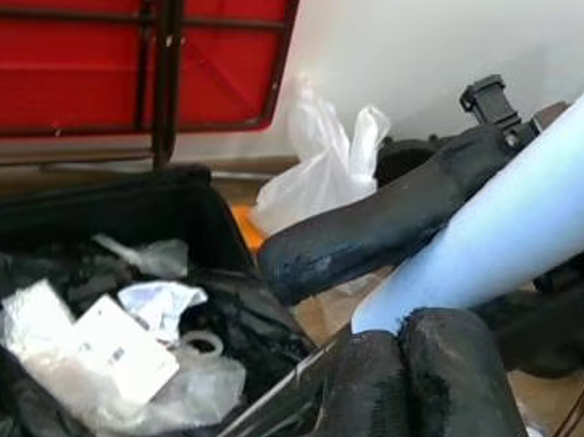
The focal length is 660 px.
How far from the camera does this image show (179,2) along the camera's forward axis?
37.53 inches

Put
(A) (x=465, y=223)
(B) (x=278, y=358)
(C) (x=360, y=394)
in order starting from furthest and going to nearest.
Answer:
1. (B) (x=278, y=358)
2. (A) (x=465, y=223)
3. (C) (x=360, y=394)

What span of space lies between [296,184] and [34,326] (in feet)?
1.66

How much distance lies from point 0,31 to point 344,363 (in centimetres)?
98.3

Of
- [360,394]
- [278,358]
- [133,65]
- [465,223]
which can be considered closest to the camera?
[360,394]

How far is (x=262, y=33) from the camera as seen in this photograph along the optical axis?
1.08 meters

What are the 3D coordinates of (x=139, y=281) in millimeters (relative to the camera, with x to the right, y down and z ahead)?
(-195, 82, 877)

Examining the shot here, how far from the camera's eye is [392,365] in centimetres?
8.2

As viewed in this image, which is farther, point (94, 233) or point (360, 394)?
point (94, 233)

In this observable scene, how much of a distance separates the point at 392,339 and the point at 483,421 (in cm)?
2.4

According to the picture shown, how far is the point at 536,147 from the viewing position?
12.8 cm

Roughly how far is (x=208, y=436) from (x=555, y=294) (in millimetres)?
667

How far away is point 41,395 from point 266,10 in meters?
0.66

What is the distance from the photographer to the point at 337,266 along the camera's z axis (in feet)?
0.48

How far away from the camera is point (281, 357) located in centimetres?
83.1

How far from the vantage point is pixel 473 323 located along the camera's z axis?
0.283ft

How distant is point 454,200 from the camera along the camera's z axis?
14.8cm

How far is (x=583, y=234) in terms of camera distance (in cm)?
12.5

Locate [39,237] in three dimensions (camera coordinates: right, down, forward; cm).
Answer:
(-32.0, 2.5, 87.9)

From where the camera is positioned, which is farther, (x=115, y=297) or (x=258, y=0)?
(x=258, y=0)

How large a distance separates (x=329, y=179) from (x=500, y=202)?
102.4cm

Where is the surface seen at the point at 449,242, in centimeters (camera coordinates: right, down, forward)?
(3.6, 0.5, 14.5)

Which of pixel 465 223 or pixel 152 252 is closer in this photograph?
pixel 465 223
